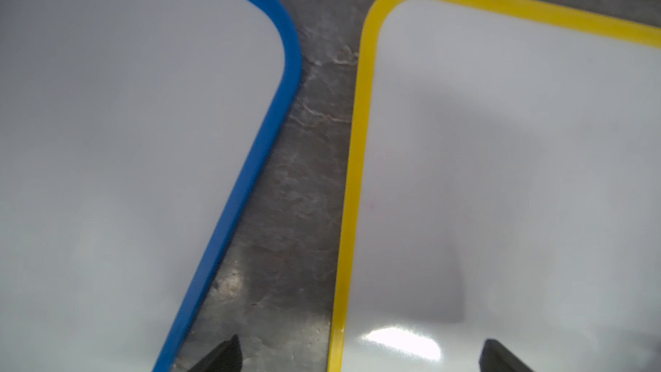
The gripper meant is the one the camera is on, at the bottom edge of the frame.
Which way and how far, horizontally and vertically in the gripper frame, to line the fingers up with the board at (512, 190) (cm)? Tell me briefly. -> You'd move 6.6 centimetres right and 5.0 centimetres up.
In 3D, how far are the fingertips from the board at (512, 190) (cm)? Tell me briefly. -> approx 9.0 centimetres
